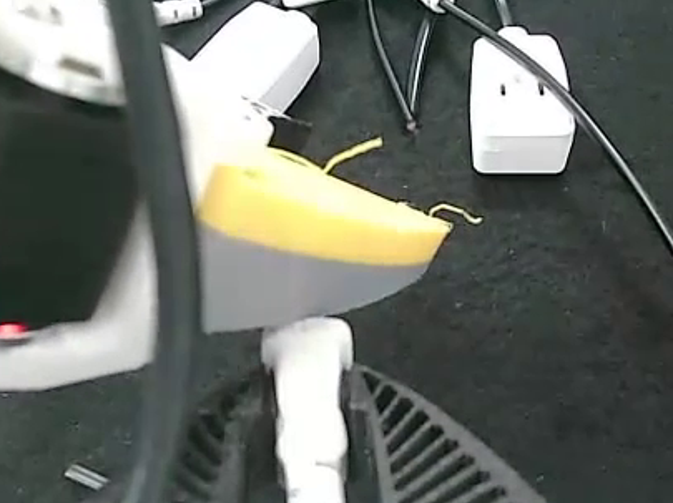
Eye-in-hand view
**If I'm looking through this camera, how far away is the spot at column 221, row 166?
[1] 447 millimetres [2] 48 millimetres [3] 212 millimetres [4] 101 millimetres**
[4]

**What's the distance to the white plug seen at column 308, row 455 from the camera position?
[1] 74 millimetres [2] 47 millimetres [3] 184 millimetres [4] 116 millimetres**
[4]

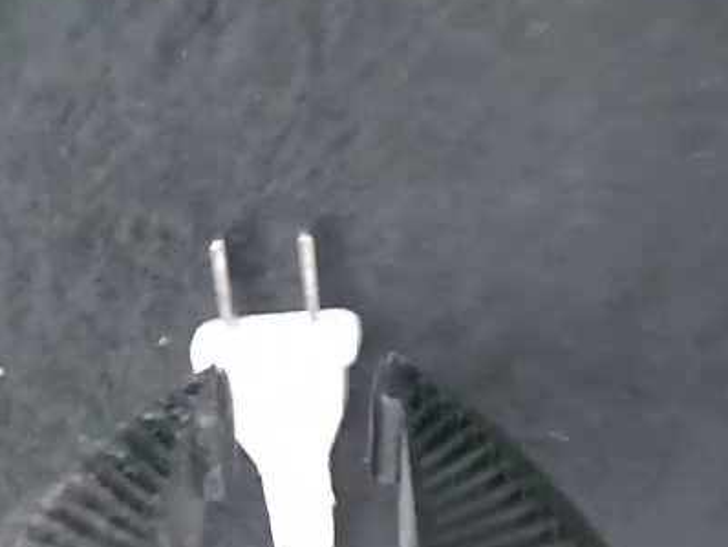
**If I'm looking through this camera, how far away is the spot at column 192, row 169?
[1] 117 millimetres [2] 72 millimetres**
[1]

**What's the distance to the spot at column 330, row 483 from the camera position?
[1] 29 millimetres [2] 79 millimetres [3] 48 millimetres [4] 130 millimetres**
[4]

